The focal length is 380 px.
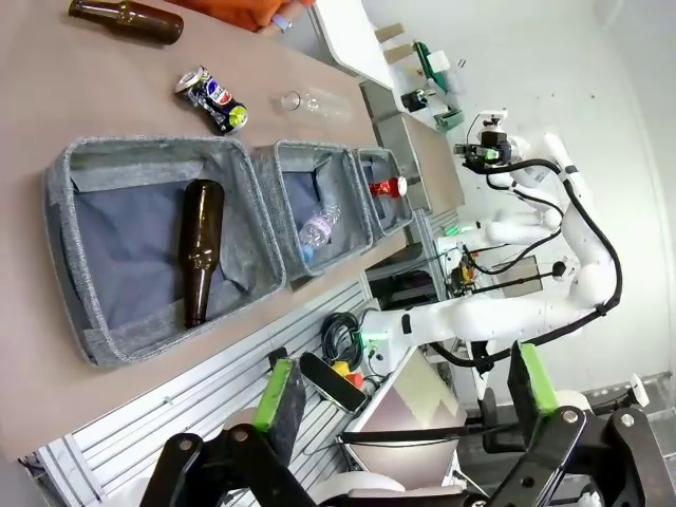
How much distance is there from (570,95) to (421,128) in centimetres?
211.3

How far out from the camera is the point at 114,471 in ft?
1.434

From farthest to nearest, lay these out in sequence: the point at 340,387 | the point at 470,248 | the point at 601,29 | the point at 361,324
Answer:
1. the point at 601,29
2. the point at 470,248
3. the point at 361,324
4. the point at 340,387

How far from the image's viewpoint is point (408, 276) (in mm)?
2716

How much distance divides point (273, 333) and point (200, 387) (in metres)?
0.234

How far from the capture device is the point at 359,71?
4.266 ft

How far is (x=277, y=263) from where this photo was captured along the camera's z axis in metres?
0.538

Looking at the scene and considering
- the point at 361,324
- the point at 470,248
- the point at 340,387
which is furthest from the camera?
the point at 470,248

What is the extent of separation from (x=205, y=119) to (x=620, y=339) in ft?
13.775

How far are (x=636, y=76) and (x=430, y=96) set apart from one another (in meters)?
2.396

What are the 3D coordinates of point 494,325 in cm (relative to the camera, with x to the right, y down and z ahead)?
(39.5, 16.7, 90.3)

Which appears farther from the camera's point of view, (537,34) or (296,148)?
(537,34)

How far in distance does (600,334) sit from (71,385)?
4.237 m

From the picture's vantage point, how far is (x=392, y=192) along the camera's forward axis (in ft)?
3.182

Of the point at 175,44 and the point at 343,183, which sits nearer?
the point at 175,44

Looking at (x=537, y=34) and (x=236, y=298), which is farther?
(x=537, y=34)

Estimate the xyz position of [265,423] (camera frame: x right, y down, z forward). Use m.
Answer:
(-0.021, 0.048, 0.104)

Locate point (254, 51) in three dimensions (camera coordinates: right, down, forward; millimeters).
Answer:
(-182, -450, 732)

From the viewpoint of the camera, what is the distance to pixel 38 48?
318 mm

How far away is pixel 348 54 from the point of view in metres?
1.235

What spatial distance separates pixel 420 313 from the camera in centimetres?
105.0

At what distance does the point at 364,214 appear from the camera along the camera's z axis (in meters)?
0.817

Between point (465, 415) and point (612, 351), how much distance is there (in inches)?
118.46
